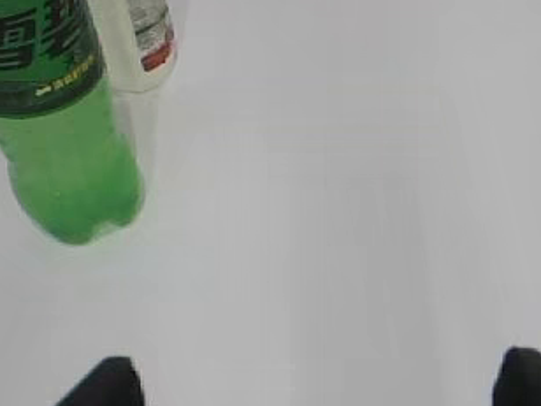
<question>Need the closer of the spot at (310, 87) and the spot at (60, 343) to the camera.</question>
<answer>spot at (60, 343)</answer>
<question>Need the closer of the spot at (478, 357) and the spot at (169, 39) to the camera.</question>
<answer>spot at (478, 357)</answer>
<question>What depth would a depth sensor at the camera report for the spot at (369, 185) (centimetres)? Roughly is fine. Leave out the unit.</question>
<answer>41</answer>
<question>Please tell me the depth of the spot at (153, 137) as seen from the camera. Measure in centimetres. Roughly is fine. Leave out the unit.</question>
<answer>45</answer>
